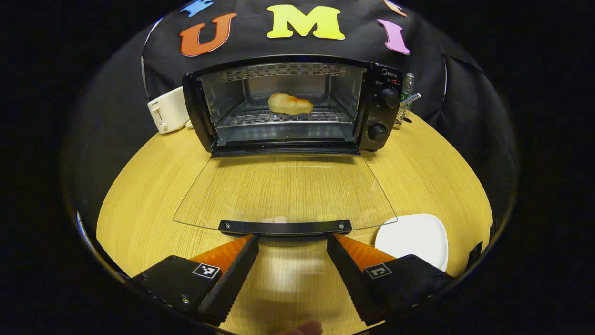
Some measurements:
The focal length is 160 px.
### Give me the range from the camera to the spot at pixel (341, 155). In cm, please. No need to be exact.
27 cm

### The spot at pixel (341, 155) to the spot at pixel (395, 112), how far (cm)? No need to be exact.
13 cm

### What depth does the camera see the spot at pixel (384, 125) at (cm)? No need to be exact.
21 cm

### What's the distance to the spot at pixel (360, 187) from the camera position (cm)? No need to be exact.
21 cm

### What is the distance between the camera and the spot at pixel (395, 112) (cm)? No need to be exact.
19 cm

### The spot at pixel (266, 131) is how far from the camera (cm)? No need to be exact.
27 cm

